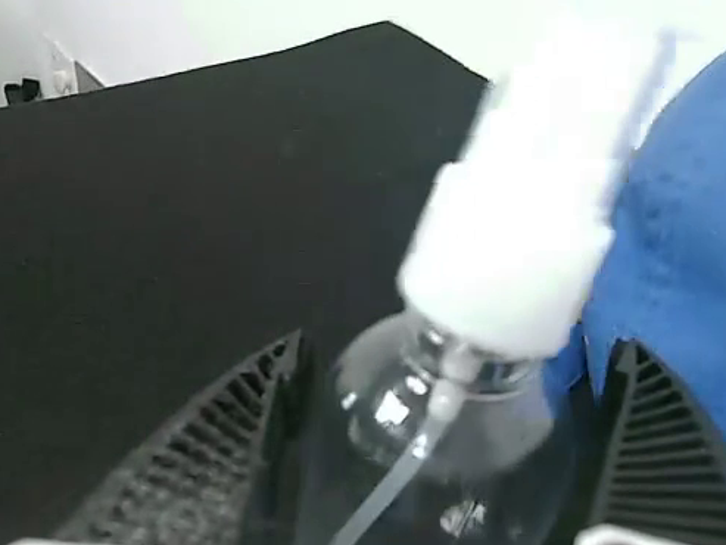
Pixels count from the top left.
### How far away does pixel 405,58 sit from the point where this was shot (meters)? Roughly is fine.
0.41

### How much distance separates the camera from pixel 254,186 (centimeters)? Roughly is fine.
31

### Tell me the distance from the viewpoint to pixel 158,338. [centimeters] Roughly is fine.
24

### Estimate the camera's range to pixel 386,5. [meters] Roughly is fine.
0.47

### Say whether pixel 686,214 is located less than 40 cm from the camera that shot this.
yes

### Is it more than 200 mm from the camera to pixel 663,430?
no

